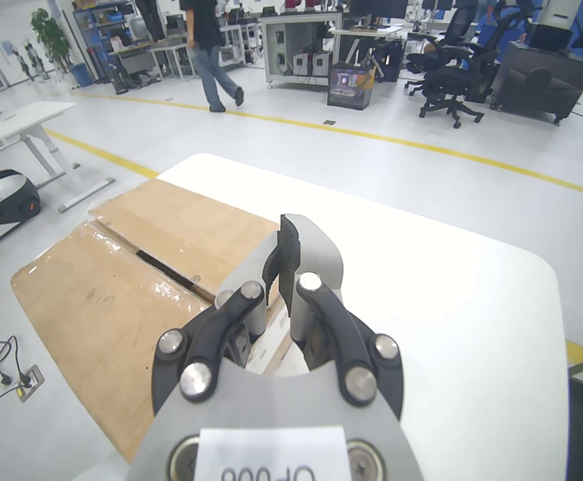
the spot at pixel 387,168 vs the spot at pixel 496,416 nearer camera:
The spot at pixel 496,416.
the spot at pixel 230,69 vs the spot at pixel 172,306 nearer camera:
The spot at pixel 172,306.
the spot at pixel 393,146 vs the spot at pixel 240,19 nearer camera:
The spot at pixel 393,146.
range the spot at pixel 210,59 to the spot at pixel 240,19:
9.2 ft.
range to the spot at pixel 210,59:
7.5 ft.
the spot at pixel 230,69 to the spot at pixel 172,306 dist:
18.1 ft.
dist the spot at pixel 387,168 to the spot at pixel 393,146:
1.2 ft.
